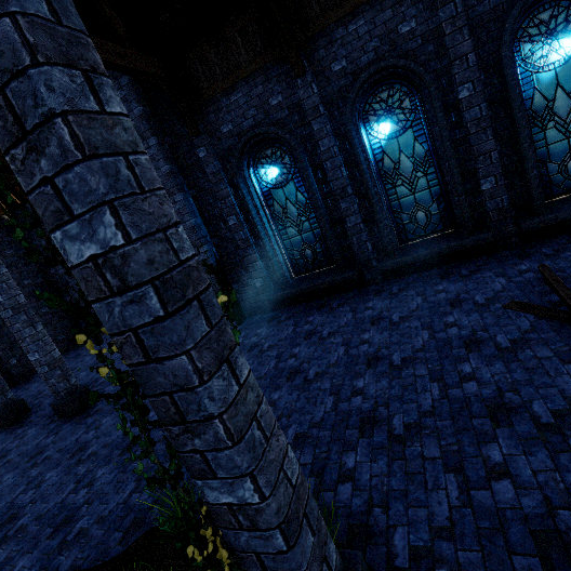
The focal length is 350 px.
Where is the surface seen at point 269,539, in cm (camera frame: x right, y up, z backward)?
(-10, -148, -202)

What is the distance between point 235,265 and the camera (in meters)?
10.2

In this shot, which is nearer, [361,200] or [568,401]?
[568,401]

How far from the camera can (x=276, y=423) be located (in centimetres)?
225

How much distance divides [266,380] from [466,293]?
4.23 m

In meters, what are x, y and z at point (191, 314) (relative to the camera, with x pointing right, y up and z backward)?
(-0.49, -0.15, -1.76)

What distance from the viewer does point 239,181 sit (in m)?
8.94

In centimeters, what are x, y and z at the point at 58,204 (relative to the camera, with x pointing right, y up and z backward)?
(-106, 37, -154)

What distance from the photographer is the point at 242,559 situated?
7.16 feet

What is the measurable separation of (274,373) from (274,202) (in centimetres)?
487

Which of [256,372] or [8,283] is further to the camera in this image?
[8,283]

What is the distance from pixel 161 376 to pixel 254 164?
8.43 m

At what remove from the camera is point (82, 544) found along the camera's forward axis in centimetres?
446

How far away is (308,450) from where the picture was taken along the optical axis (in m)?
4.59

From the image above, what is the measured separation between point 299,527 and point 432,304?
5.79 metres

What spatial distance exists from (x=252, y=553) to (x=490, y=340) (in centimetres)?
466

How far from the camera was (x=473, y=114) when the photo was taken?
734 cm

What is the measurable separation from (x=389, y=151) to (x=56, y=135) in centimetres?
818

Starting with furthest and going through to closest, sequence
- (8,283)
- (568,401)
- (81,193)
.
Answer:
(8,283) > (568,401) > (81,193)

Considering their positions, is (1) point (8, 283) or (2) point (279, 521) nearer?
(2) point (279, 521)

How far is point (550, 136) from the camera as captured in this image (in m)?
7.55

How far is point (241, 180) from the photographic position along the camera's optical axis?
8996 mm

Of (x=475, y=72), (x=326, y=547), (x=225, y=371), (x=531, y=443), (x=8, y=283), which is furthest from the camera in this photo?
(x=8, y=283)
